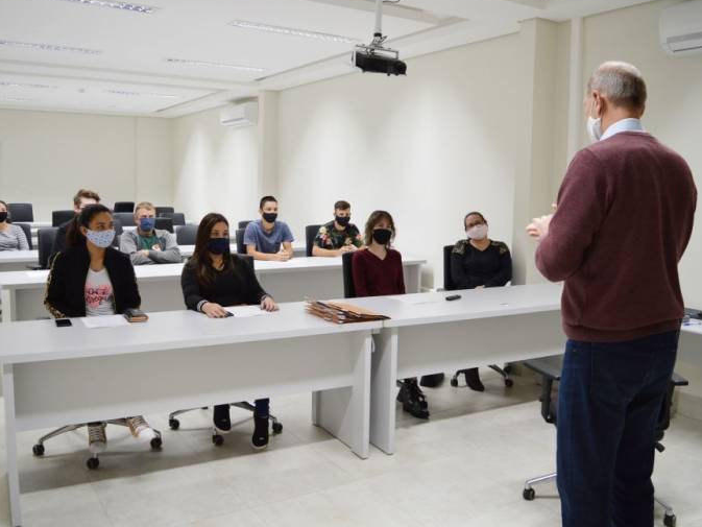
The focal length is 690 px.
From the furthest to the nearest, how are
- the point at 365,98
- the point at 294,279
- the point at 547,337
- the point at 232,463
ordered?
the point at 365,98
the point at 294,279
the point at 547,337
the point at 232,463

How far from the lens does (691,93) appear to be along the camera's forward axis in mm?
4549

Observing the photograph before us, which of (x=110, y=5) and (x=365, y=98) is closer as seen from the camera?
(x=110, y=5)

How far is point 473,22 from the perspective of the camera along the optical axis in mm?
5524

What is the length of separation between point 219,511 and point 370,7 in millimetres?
3840

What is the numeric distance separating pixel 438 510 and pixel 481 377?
7.92 ft

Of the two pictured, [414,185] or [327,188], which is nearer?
[414,185]

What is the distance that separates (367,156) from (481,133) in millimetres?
1851

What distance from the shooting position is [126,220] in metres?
9.67

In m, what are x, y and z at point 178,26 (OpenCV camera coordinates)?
(-1.50, -2.07, 5.99)

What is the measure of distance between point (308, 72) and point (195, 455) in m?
5.36

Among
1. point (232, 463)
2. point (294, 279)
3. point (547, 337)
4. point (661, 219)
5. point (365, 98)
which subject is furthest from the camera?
point (365, 98)

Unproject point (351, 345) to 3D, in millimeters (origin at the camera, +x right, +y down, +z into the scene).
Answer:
(0, 452, 3765)

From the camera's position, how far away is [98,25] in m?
6.03

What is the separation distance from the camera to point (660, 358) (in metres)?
1.89

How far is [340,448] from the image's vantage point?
12.7 ft

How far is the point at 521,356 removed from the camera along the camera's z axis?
4.43m

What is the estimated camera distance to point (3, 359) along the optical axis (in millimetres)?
2730

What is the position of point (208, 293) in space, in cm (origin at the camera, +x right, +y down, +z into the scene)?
(-81, 17, 389)

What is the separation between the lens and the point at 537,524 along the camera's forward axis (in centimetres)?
306

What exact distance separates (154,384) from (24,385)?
1.87ft

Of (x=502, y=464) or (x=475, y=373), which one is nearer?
(x=502, y=464)

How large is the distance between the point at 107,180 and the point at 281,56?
7465 millimetres
